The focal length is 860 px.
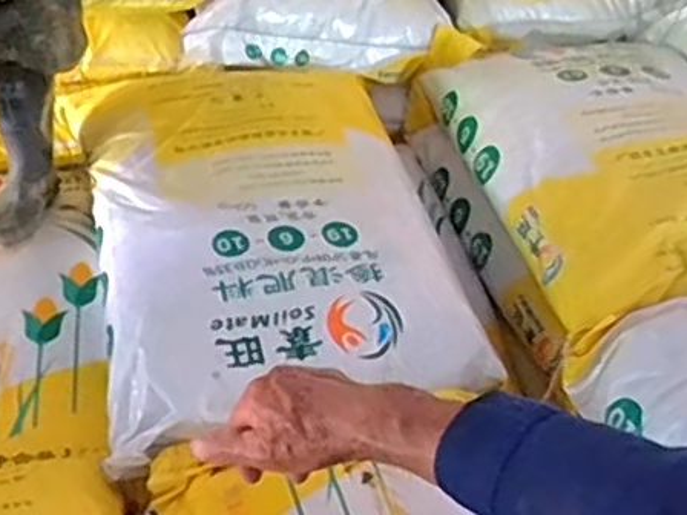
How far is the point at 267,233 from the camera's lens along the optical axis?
122.9 centimetres

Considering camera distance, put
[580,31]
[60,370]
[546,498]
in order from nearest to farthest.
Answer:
[546,498]
[60,370]
[580,31]

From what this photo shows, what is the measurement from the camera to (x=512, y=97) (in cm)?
148.8

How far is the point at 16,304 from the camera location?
49.57 inches

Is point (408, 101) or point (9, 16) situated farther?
point (408, 101)

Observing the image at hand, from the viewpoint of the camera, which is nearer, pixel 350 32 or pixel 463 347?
pixel 463 347

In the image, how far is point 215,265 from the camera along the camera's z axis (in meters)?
1.18

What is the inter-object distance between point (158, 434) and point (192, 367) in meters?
0.09

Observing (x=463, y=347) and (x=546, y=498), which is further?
(x=463, y=347)

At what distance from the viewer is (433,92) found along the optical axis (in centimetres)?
167.9

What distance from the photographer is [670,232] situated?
49.35 inches

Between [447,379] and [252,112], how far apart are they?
1.900 feet

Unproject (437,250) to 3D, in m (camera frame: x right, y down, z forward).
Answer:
(0.139, -0.010, 1.283)

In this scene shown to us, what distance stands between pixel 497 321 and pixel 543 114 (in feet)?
1.14

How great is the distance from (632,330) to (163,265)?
0.62 metres

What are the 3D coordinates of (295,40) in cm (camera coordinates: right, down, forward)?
(-8.9, -40.1, 159.4)

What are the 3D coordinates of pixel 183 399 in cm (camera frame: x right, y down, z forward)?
(-19.9, 17.6, 106.6)

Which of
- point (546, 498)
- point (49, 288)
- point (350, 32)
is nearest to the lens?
point (546, 498)

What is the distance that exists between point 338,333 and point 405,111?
719mm

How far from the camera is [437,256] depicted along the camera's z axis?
4.178 feet

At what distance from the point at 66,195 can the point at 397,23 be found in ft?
2.32

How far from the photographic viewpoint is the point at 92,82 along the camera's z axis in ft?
5.10

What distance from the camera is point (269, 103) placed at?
1.48 m
